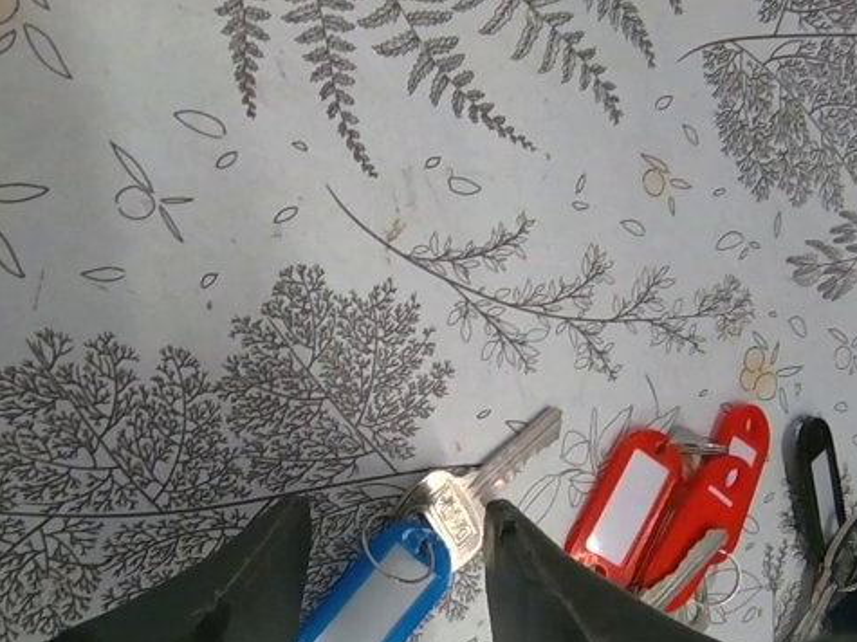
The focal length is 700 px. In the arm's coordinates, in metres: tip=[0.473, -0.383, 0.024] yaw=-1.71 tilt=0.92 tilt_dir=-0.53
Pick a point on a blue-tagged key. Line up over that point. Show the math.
Blue-tagged key: at (377, 603)
Spot straight below the gripper: (367, 508)
Gap right in the picture ≈ 0.002 m
Gap up in the picture ≈ -0.022 m
Picture right, in the arm's axes = (cos(yaw), sin(yaw)) = (cos(-1.71), sin(-1.71)) = (-0.139, -0.990)
Picture up, in the arm's axes = (-sin(yaw), cos(yaw)) = (0.990, -0.139)
Move = gap right · picture right + gap up · picture up = 0.002 · (-0.139, -0.990) + (-0.022) · (0.990, -0.139) = (-0.022, 0.001) m
New position = tip + move = (0.473, -0.383) + (-0.022, 0.001) = (0.451, -0.382) m
Length of the move = √((-0.022)² + 0.001²) = 0.022 m
Already lined up (within 0.02 m)? 0.022 ≥ 0.02, so no
